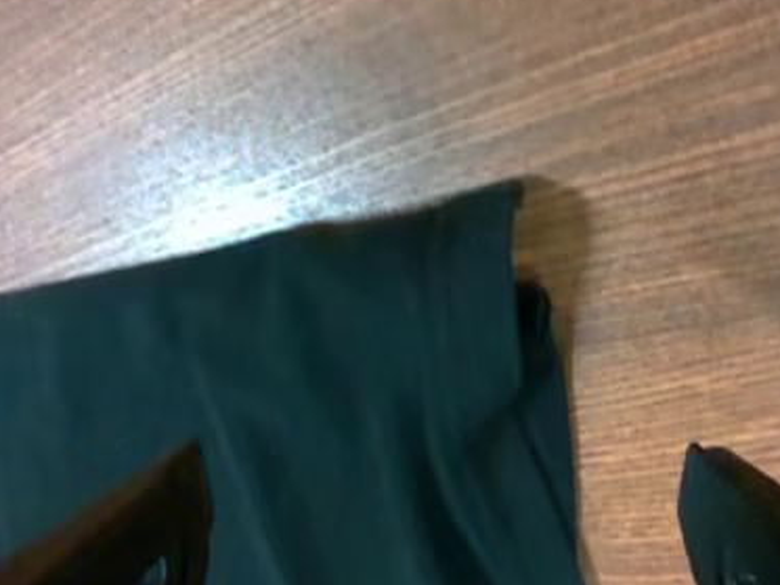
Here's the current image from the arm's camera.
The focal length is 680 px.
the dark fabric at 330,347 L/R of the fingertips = left
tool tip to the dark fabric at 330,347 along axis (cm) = 9.1
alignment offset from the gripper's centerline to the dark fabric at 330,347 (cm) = left: 3.8; down: 4.1
